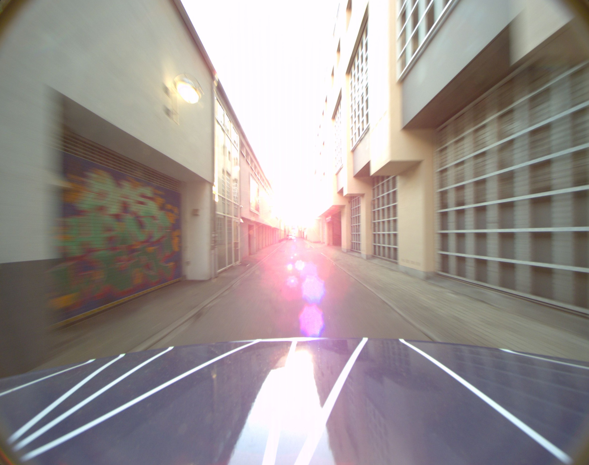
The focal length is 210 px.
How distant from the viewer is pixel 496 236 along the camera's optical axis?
4.34 metres

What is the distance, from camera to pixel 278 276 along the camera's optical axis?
843 cm

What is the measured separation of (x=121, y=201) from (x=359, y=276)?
741 centimetres

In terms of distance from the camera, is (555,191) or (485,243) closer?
(555,191)

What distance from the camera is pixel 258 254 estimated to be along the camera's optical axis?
17334mm

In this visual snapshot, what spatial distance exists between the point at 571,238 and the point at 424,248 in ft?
9.84

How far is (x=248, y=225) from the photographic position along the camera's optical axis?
1424 centimetres

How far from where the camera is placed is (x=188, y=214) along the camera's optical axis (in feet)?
23.1

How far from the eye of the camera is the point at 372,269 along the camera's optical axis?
8933mm

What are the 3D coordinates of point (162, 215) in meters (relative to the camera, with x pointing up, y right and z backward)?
(0.56, -3.90, -6.07)

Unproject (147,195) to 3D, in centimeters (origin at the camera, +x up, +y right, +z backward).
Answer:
(103, -389, -544)

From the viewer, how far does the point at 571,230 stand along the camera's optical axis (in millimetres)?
3200

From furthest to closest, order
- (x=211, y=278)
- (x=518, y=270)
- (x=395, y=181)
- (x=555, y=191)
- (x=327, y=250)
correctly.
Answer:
(x=327, y=250) → (x=395, y=181) → (x=211, y=278) → (x=518, y=270) → (x=555, y=191)

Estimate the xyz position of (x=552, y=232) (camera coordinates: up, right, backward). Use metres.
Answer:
(0.03, 4.26, -3.42)

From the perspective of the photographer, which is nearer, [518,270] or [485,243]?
[518,270]

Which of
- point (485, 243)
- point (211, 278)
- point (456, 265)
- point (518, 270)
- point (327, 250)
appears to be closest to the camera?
point (518, 270)

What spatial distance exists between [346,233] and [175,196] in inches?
474

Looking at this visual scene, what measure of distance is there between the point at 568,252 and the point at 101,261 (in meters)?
8.16

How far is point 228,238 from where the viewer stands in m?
9.48

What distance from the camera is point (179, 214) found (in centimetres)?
690

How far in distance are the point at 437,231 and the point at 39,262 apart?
8113 millimetres

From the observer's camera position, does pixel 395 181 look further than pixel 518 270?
Yes

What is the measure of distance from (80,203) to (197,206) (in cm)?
331
